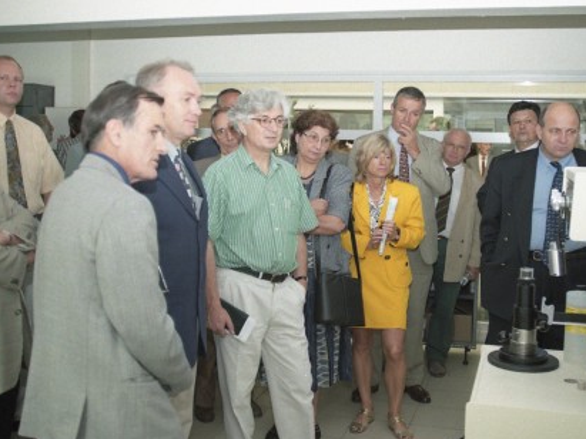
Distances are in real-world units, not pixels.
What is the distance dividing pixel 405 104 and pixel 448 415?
1.76 meters

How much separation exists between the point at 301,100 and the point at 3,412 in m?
4.14

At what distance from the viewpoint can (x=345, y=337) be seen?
152 inches

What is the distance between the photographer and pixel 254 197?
2.93m

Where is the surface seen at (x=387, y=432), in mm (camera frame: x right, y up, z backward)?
(485, -1094, -3821)

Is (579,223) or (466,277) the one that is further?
(466,277)

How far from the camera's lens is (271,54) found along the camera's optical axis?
19.9ft

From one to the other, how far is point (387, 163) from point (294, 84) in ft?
8.56

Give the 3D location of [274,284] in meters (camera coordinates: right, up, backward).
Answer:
(-0.07, -0.26, -2.96)

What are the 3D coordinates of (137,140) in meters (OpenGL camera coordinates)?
(-0.38, 0.19, -1.81)

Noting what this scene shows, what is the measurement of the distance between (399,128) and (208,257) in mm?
1853

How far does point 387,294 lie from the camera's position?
367cm

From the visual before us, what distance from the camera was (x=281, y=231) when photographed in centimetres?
294

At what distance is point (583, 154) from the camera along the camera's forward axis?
3.11 metres

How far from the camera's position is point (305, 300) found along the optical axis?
339 centimetres

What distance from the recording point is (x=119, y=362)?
5.64 ft

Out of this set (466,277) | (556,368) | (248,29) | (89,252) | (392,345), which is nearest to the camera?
(89,252)

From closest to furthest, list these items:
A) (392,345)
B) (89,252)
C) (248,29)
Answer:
(89,252)
(392,345)
(248,29)

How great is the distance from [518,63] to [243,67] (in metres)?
2.22

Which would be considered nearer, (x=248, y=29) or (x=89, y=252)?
(x=89, y=252)

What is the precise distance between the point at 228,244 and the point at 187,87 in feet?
2.45

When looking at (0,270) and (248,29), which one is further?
(248,29)

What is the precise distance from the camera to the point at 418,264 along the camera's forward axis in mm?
4330
